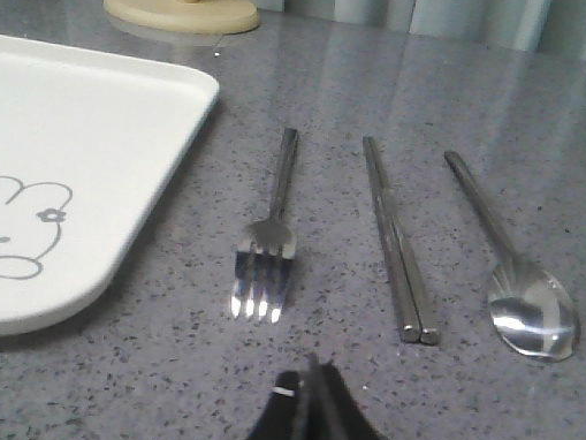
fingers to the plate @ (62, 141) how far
It's 243 mm.
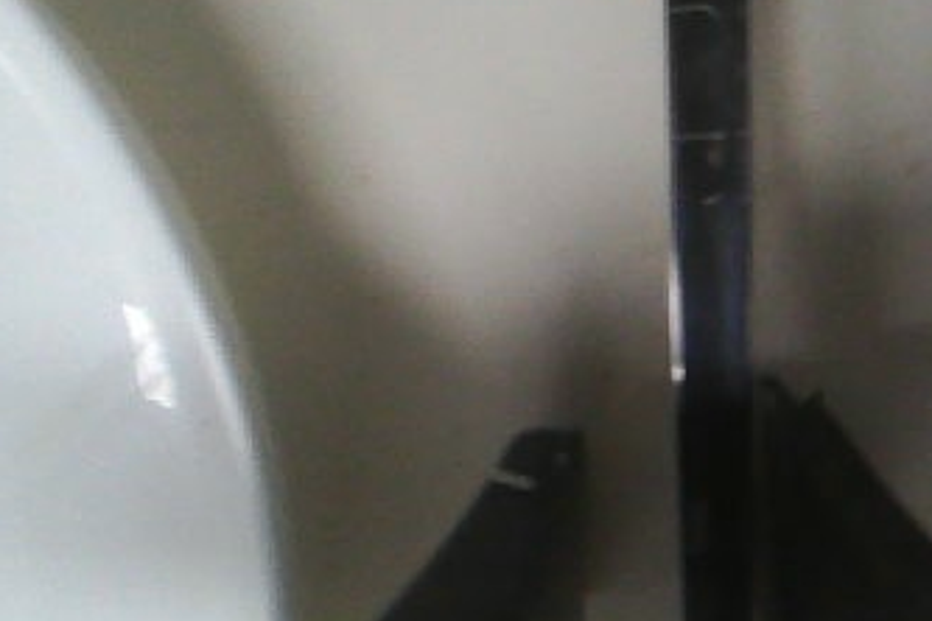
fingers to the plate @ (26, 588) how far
It's 64 mm.
